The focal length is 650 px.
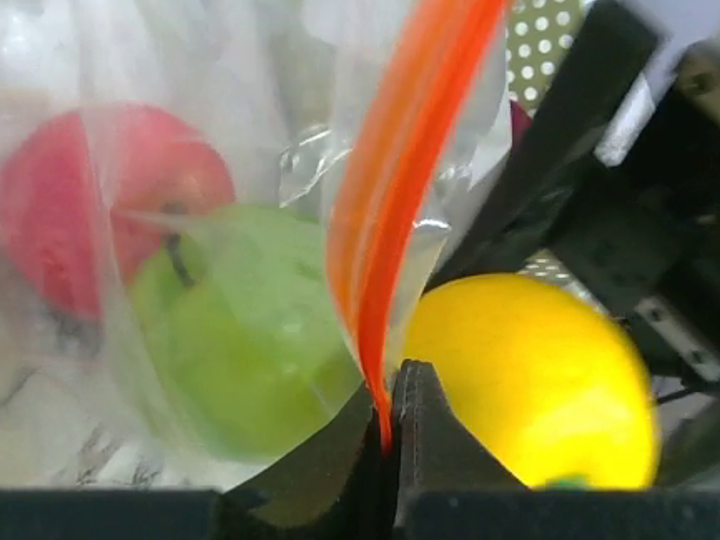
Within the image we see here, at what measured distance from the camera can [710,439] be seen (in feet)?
0.52

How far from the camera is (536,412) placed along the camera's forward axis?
14.7cm

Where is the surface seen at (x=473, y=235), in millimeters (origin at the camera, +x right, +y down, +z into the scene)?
(34, -10, 193)

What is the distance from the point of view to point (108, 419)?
289 millimetres

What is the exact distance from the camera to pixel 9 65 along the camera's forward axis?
26.6 centimetres

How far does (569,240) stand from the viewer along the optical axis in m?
0.23

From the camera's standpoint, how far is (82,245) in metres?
0.26

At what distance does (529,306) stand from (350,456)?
89 millimetres

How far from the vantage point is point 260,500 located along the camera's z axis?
72 mm

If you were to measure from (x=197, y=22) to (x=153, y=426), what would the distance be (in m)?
0.19

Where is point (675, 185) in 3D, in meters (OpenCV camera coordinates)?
(0.099, -0.027, 0.195)

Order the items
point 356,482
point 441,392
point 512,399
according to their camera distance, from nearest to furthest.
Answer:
point 356,482, point 441,392, point 512,399

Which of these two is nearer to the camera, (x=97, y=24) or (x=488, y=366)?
(x=488, y=366)

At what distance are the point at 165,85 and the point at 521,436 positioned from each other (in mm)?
236

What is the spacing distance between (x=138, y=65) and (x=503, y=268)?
0.19 m

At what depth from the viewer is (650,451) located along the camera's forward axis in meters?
0.16

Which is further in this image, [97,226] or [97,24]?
[97,24]
